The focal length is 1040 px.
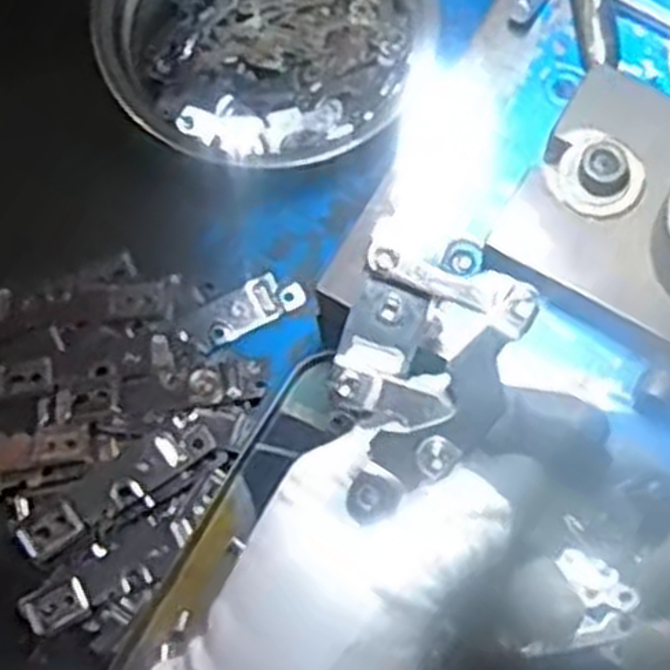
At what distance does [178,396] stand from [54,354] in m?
0.063

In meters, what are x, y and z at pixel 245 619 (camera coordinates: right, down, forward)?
(-0.023, 0.075, 0.271)

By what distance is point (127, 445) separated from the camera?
1.472 ft

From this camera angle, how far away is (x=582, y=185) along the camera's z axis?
0.351 meters

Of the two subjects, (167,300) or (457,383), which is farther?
(167,300)

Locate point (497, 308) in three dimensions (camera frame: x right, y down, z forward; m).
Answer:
(0.044, -0.007, 0.278)

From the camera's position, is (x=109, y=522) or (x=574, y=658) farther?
(x=109, y=522)

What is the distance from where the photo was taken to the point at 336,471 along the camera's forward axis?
0.916ft

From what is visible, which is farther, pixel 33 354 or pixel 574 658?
pixel 33 354

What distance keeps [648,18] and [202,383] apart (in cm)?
23.1

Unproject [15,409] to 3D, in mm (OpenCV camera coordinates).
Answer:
(-139, 34, 469)

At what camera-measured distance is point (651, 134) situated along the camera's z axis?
1.190 ft

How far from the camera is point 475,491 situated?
0.265m

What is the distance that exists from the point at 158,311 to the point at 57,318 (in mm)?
45

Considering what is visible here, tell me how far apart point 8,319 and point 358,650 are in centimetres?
28.5

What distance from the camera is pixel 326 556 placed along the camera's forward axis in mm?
267

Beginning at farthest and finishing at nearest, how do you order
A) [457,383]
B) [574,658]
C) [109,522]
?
1. [109,522]
2. [574,658]
3. [457,383]

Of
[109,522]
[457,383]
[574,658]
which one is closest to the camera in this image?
[457,383]

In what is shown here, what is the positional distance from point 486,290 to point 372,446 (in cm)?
5.2

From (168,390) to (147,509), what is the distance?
52mm

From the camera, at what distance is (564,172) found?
1.169ft

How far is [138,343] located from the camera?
47.0cm

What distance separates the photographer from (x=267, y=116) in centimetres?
48.4
